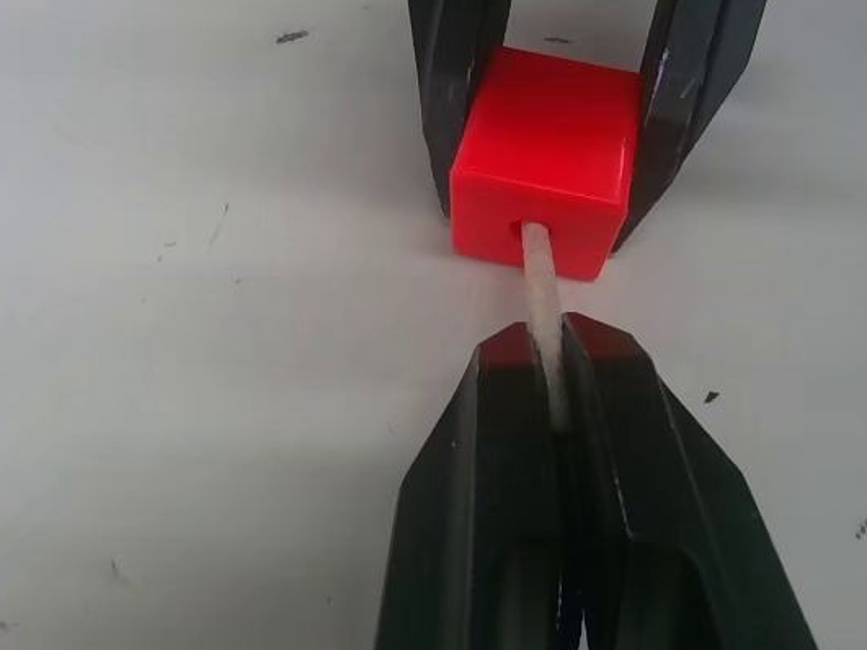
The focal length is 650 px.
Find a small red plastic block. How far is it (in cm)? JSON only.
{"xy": [546, 154], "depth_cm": 10.4}
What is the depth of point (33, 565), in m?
0.099
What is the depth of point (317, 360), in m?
0.113
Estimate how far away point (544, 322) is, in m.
0.096
